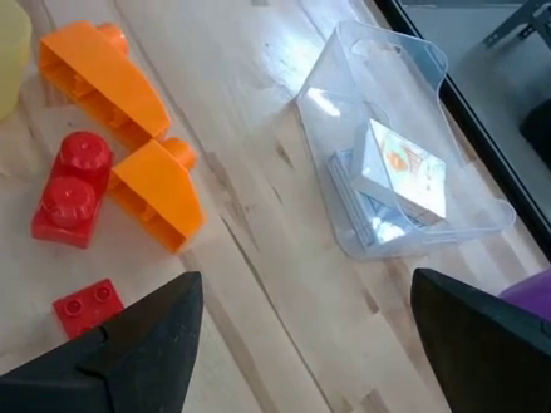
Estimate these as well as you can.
Should a person facing the camera turn right to look at the red round-stud brick at [73, 188]?
(A) yes
(B) no
A
Suppose the arm on whichever side of the frame is closer handles the red round-stud brick at [73, 188]. Is that the right-side arm?
(A) yes
(B) no
B
